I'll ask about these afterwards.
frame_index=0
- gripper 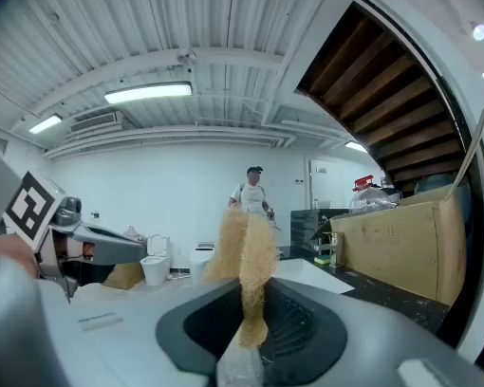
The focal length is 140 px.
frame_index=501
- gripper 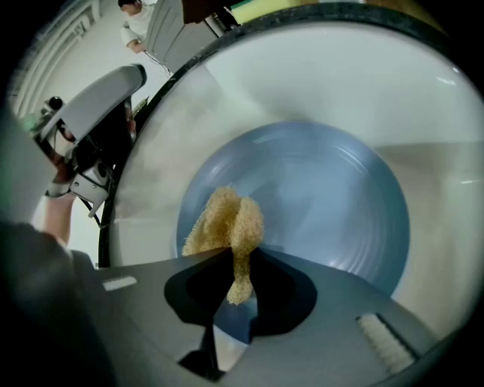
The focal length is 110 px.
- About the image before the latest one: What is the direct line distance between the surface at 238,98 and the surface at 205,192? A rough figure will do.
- 1.7 m
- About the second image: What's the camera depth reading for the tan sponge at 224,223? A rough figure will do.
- 0.1 m
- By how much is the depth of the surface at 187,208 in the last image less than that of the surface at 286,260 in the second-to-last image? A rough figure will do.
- 0.6 m
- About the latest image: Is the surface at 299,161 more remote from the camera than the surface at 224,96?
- no
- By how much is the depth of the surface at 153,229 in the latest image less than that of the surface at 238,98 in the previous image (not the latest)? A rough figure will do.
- 1.7 m
